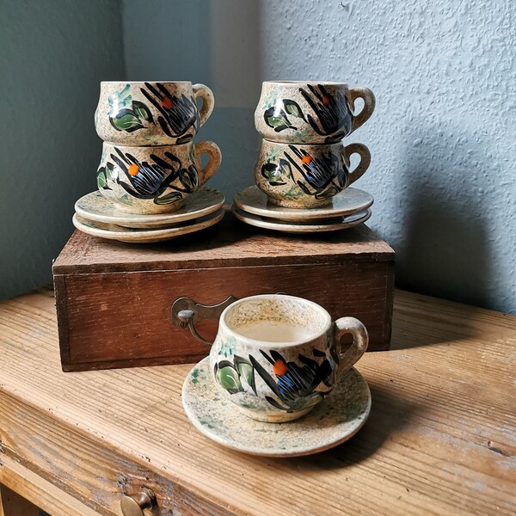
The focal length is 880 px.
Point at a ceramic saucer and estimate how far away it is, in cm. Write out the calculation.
Location: (277, 434)
Endpoints: (186, 412), (365, 420)
Size in the image = sqrt((365 - 186)**2 + (420 - 412)**2) = 179 px
True size ~ 13.3 cm
Distance = focal length * true size / size in the image = 880 * 13.3 / 179 = 65.4 cm
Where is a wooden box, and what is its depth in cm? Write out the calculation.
Location: (208, 274)
Endpoints: (58, 308), (391, 264)
Size in the image = sqrt((391 - 58)**2 + (308 - 264)**2) = 336 px
True size ~ 28.9 cm
Distance = focal length * true size / size in the image = 880 * 28.9 / 336 = 75.7 cm
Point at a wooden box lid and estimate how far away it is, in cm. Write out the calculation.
Location: (221, 251)
Endpoints: (58, 256), (386, 243)
Size in the image = sqrt((386 - 58)**2 + (256 - 243)**2) = 328 px
True size ~ 28.6 cm
Distance = focal length * true size / size in the image = 880 * 28.6 / 328 = 76.7 cm
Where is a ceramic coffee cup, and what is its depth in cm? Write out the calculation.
Location: (280, 354)
Endpoints: (210, 368), (366, 337)
Size in the image = sqrt((366 - 210)**2 + (368 - 337)**2) = 159 px
True size ~ 11.7 cm
Distance = focal length * true size / size in the image = 880 * 11.7 / 159 = 64.8 cm
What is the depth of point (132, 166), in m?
0.75
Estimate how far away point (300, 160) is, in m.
0.78
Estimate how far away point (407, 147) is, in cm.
89.8
